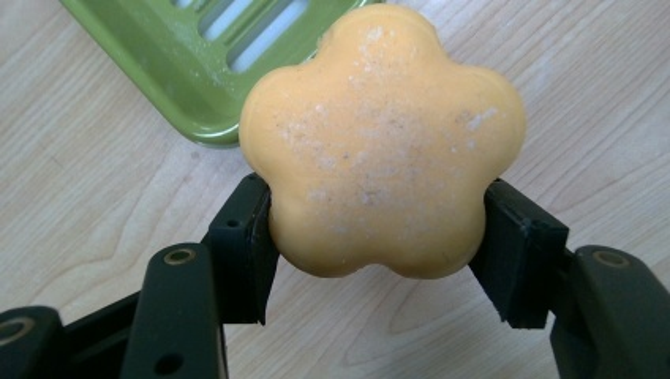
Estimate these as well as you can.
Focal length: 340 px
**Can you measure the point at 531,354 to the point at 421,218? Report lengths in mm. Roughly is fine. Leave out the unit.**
132

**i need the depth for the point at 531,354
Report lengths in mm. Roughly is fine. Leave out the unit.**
157

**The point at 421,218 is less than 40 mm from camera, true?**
no

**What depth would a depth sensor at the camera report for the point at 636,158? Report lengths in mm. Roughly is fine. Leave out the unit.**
140

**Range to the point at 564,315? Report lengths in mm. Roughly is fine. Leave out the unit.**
69

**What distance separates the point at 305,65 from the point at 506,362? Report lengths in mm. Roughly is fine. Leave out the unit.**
162

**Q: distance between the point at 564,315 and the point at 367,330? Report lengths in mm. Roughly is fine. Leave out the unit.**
108

